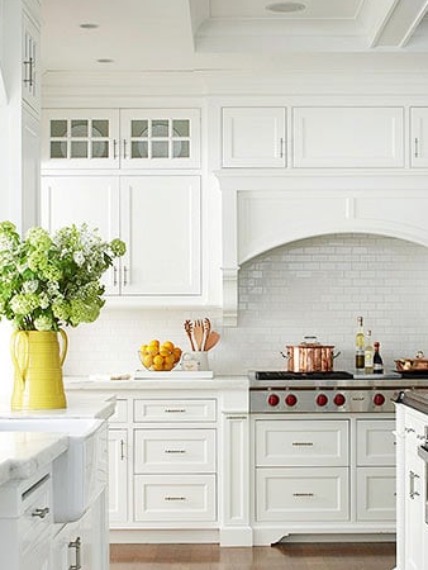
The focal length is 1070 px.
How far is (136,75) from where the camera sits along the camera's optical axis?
21.2 ft

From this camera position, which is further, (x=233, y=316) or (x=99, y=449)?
(x=233, y=316)

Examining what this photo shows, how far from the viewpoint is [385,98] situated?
21.1 feet

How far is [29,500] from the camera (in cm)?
273

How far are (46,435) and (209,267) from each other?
3391mm

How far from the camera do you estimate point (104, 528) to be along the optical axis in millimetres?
4188

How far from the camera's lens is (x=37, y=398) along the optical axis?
3985 millimetres

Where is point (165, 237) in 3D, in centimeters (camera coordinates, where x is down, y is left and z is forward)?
(-28, 29, 647)

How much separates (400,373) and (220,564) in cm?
161

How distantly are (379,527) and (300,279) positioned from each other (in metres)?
1.65

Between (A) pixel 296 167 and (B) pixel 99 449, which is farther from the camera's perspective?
(A) pixel 296 167

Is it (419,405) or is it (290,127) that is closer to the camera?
(419,405)

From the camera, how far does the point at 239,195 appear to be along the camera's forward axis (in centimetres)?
636

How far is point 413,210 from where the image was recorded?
636 centimetres

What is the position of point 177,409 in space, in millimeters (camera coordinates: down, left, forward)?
(716, 207, 6125)

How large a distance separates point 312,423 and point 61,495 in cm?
299

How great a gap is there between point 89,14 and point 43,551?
3100mm

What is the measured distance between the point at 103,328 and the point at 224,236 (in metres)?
1.07

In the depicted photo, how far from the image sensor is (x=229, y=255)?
630cm

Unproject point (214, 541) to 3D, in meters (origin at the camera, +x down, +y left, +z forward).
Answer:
(1.48, 0.00, 6.13)

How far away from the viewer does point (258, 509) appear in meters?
6.09
